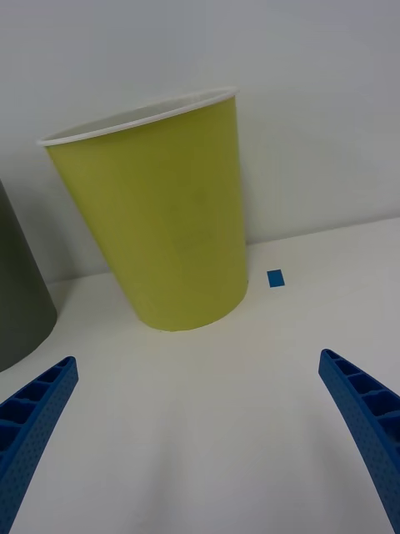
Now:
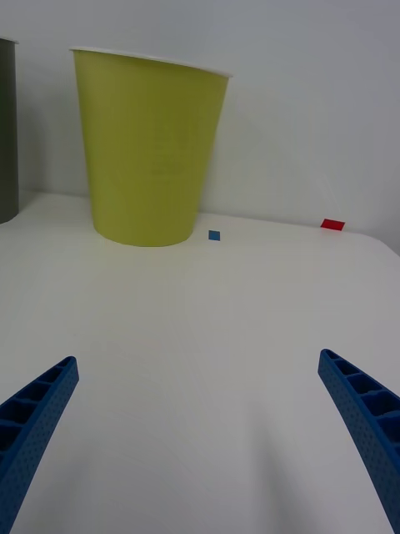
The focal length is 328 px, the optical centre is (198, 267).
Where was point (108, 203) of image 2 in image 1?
[142, 293]
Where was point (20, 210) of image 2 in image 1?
[59, 314]
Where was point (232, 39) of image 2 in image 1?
[224, 38]
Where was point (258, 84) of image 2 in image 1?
[273, 77]
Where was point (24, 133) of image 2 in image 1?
[39, 227]
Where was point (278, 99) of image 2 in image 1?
[304, 85]
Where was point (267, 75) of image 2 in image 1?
[280, 62]
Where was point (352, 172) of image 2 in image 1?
out of view
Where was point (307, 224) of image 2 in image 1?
[384, 215]
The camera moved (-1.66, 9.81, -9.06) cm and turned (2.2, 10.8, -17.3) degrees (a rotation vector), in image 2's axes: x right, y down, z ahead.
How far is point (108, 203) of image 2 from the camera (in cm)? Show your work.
In image 1: (142, 293)
Lens distortion: small
Corrected for the turn = (142, 293) rotated by (-2.2, -10.8, 17.3) degrees = (69, 279)
Shift in y = 279 - 203 = 76 px
Pixels from centre = 279 - 267 = 12 px
Depth = (focal length * move down - pixels from centre * move ahead) / shift = (328 * 9.81 - 12 * (-9.06)) / 76 = (3217.68 - (-108.72)) / 76 = 3326.4 / 76 = 43.8 cm
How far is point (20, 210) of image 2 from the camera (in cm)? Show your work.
In image 1: (59, 314)
Lens distortion: small
Corrected for the turn = (59, 314) rotated by (-2.2, -10.8, 17.3) degrees = (-32, 274)
Shift in y = 274 - 210 = 64 px
Pixels from centre = 274 - 267 = 7 px
Depth = (focal length * move down - pixels from centre * move ahead) / shift = (328 * 9.81 - 7 * (-9.06)) / 64 = (3217.68 - (-63.42)) / 64 = 3281.1 / 64 = 51.3 cm
